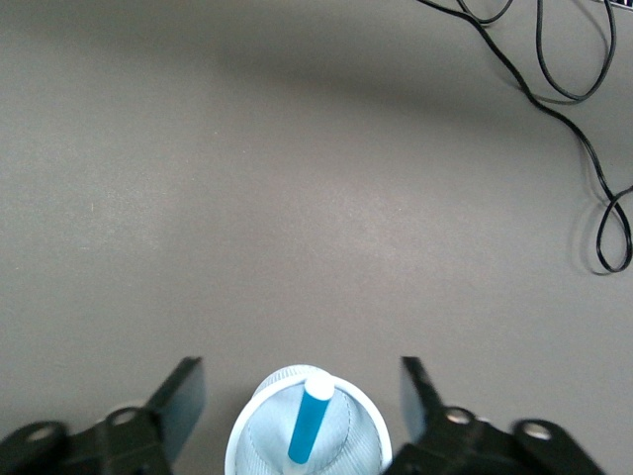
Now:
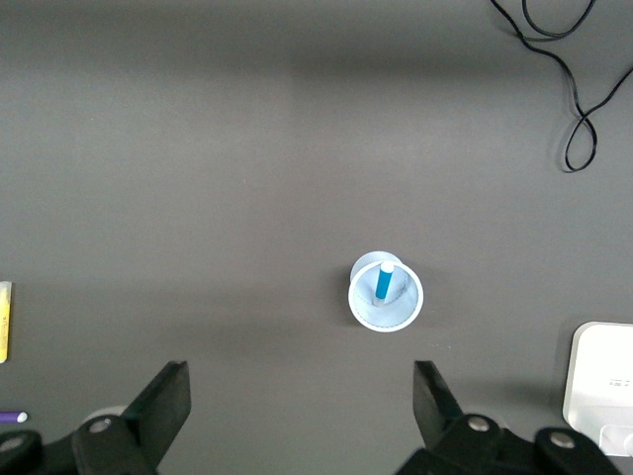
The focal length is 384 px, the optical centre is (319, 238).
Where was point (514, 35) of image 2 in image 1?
[517, 87]
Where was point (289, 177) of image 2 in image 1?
[173, 214]
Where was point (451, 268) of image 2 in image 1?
hidden
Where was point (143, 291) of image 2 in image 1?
out of view
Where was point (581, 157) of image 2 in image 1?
[615, 255]
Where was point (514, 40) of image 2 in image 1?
[518, 93]
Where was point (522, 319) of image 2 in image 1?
out of view
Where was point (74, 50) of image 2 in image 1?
out of view
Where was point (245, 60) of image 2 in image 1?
[149, 39]
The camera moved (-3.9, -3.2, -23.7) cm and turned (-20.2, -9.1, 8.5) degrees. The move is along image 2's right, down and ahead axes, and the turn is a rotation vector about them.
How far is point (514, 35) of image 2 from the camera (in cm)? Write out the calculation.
In image 1: (517, 87)
Lens distortion: small
Corrected for the turn = (517, 87) rotated by (20.2, 9.1, -8.5) degrees = (627, -187)
Parallax in y = -187 - 35 = -222 px
Pixels from centre = -187 - 238 = -425 px
Depth = (focal length * move down - pixels from centre * move ahead) / parallax = (384 * (-3.2) - (-425) * (-23.7)) / (-222) = (-1228.8 - 10072.5) / (-222) = -11301.3 / (-222) = 50.9 cm
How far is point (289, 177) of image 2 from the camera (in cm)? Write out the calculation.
In image 1: (173, 214)
Lens distortion: small
Corrected for the turn = (173, 214) rotated by (20.2, 9.1, -8.5) degrees = (219, 93)
Parallax in y = 93 - 177 = -84 px
Pixels from centre = 93 - 238 = -145 px
Depth = (focal length * move down - pixels from centre * move ahead) / parallax = (384 * (-3.2) - (-145) * (-23.7)) / (-84) = (-1228.8 - 3436.5) / (-84) = -4665.3 / (-84) = 55.5 cm
